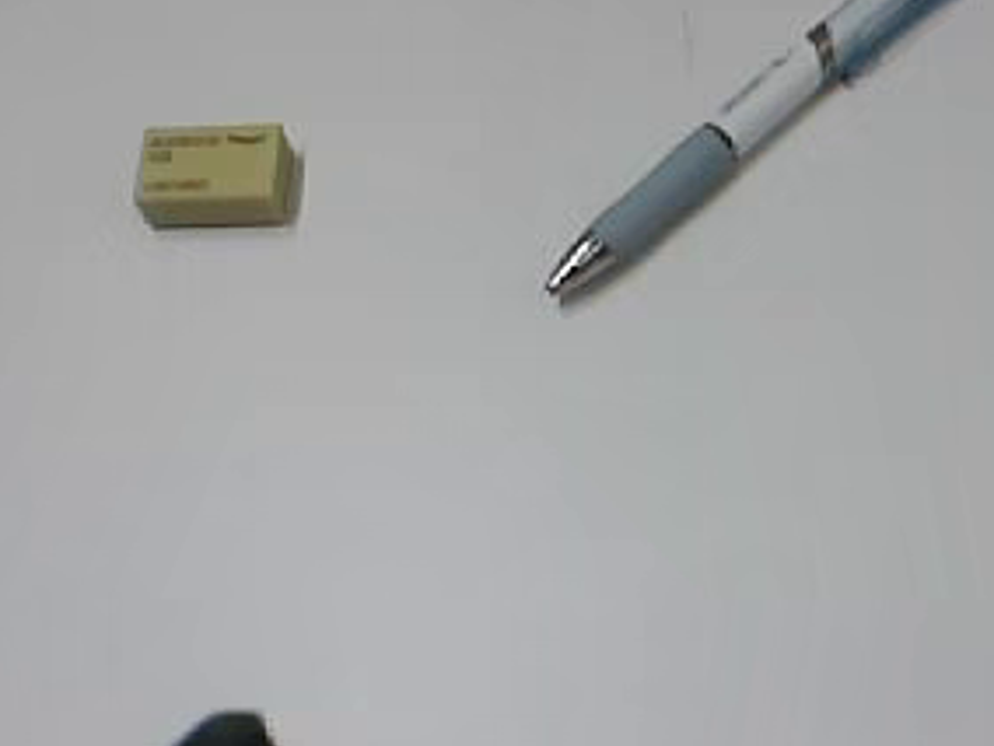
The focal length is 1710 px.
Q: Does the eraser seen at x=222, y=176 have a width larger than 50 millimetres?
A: no
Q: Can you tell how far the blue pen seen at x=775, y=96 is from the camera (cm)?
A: Roughly 39.0 centimetres.
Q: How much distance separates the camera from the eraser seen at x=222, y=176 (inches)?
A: Estimated at 15.2 inches.
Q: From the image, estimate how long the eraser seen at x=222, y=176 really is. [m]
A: I'd put the eraser seen at x=222, y=176 at 0.035 metres.
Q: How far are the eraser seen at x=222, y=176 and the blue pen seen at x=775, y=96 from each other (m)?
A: They're about 0.126 metres apart.
